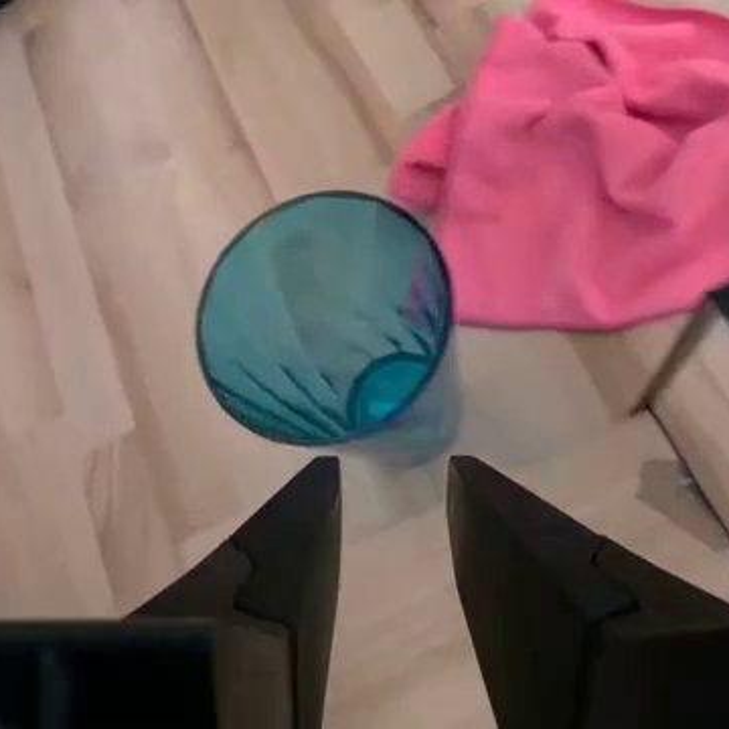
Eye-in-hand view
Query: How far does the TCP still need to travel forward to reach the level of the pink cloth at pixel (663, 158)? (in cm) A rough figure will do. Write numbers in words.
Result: twenty-six centimetres
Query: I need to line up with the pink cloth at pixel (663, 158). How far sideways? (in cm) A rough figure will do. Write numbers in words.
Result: sixteen centimetres right
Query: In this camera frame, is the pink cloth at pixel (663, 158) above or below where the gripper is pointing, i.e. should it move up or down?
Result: up
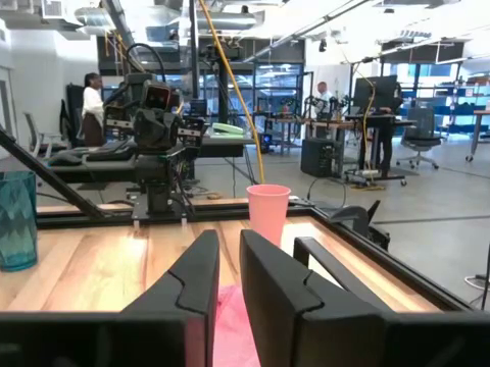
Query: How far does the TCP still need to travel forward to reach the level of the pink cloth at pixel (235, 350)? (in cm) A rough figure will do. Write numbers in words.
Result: eighteen centimetres
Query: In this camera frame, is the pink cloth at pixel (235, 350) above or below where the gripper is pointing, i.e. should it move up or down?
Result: down
